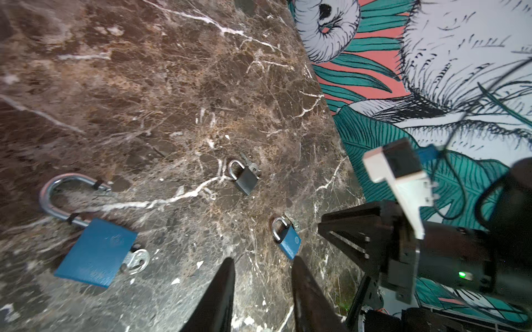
From the camera's viewpoint, on which side of the large blue padlock at [100, 254] is the small blue padlock at [289, 240] located: left or right?
Right.

A bar sliding in from the right side of the image would reach which one last, the large blue padlock at [100, 254] or the small blue padlock at [289, 240]?
The large blue padlock.

In a depth map coloured red for near and blue for far, would the large blue padlock at [100, 254] be redder than the dark padlock at [246, 181]?
Yes.

